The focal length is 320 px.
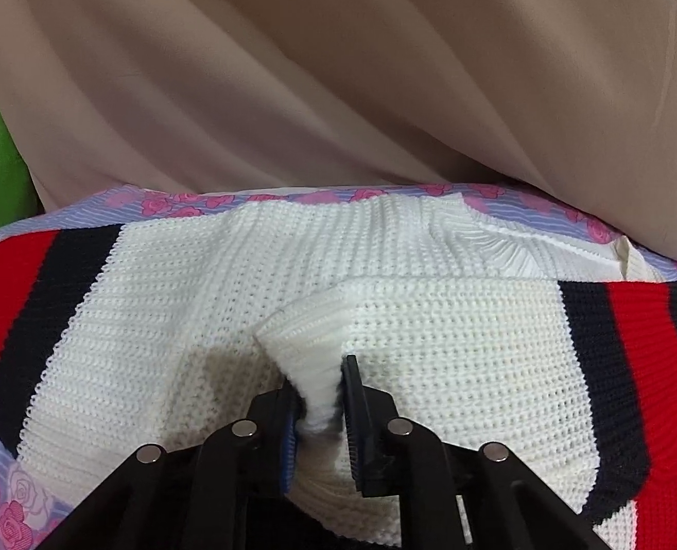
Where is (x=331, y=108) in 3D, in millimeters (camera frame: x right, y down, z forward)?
(-4, -120, 207)

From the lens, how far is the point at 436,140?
0.717 feet

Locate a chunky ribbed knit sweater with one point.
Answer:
(197, 322)

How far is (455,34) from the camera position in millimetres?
137

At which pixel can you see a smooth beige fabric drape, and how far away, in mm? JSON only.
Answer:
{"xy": [321, 81], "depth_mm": 188}

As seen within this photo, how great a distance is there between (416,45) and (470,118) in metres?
0.067

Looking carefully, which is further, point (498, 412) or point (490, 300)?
point (490, 300)

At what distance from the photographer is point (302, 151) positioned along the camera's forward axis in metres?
0.242

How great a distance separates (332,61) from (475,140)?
0.392 ft

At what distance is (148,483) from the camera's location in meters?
0.045

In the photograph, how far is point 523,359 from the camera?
128 mm

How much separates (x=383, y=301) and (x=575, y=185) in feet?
0.668

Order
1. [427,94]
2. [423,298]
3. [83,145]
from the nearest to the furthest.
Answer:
[423,298], [427,94], [83,145]

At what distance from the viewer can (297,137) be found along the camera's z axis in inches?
9.10

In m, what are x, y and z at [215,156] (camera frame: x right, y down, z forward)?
(-0.107, -0.106, 0.251)

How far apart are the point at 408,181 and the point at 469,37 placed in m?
0.135

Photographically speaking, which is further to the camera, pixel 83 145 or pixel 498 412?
pixel 83 145

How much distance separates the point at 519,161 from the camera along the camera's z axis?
211 mm

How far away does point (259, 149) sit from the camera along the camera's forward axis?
0.802ft
